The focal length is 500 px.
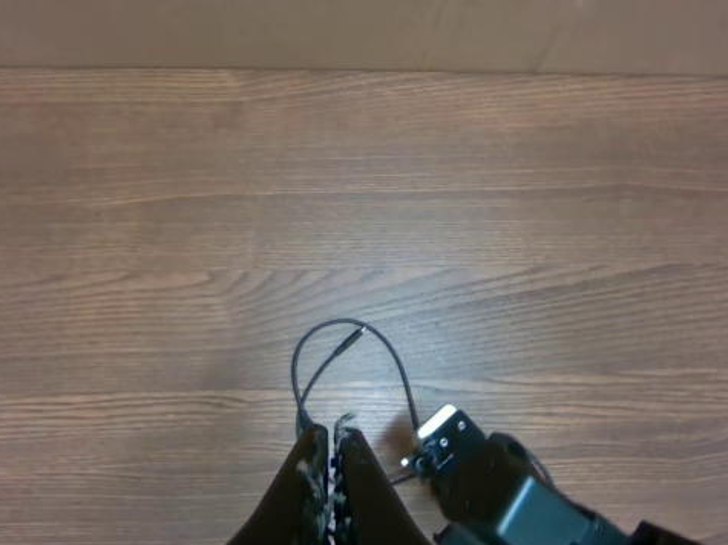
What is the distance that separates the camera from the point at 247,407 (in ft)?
1.612

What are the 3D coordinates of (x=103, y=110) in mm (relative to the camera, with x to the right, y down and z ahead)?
(-302, -187, 560)

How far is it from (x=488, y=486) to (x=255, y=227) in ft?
1.186

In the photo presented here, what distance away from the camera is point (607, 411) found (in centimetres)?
53.6

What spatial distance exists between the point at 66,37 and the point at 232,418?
452mm

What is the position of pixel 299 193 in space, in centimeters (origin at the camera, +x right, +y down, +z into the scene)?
(-7.3, -8.9, 56.1)

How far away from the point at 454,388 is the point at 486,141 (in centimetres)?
29.7

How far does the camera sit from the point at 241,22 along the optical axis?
53.0 cm

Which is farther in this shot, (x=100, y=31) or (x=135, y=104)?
(x=135, y=104)

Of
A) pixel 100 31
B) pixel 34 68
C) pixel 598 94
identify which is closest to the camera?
pixel 100 31

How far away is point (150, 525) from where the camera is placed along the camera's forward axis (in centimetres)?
45.1

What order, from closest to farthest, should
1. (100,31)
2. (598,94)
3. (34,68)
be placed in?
1. (100,31)
2. (34,68)
3. (598,94)

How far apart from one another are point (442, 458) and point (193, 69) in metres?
0.512

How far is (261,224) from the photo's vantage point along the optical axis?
0.546 meters

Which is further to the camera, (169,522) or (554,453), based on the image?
(554,453)

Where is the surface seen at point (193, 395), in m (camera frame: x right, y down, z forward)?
(-0.170, 0.123, 0.488)

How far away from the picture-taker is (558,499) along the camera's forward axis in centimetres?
27.9

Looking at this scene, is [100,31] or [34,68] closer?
[100,31]

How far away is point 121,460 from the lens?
0.463 metres

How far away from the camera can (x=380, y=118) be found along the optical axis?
60.0cm

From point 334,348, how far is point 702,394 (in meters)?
0.403

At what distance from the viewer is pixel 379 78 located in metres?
0.616

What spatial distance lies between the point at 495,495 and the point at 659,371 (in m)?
0.369
